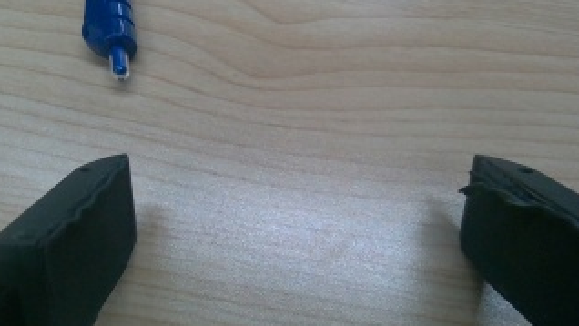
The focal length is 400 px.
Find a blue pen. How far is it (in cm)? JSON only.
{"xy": [110, 26], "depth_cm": 12.3}
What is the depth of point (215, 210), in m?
0.106
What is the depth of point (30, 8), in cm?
14.1
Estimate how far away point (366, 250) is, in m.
0.101
